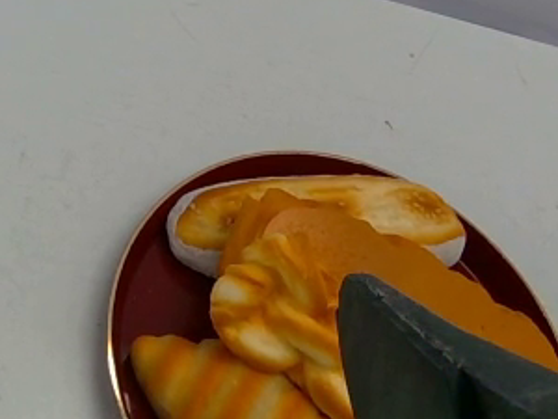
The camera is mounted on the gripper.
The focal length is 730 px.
1. depth from camera for the point at (x=134, y=81)
Answer in cm.
56.0 cm
2. Has the point at (x=186, y=211) got more than 99 cm of space between it and the camera?
No
3. Depth reading at the point at (x=315, y=164)? Answer in cm.
53.4 cm
4. Find the distance between the point at (x=216, y=237) and the camera. Answer in cm.
45.1 cm
